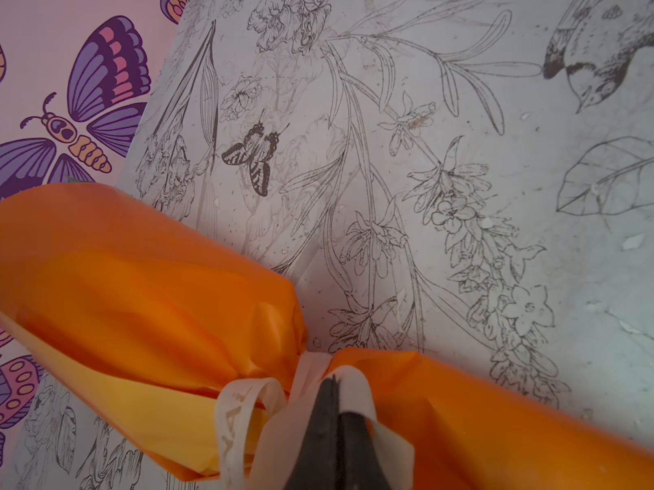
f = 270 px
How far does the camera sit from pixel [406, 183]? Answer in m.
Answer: about 0.174 metres
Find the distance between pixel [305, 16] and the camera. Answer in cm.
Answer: about 27.6 centimetres
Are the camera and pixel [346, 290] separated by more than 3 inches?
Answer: yes
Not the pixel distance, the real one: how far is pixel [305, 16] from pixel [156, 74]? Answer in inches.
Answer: about 13.8 inches
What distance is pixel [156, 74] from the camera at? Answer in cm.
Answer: about 48.5 centimetres
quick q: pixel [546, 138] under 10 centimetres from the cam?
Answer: no
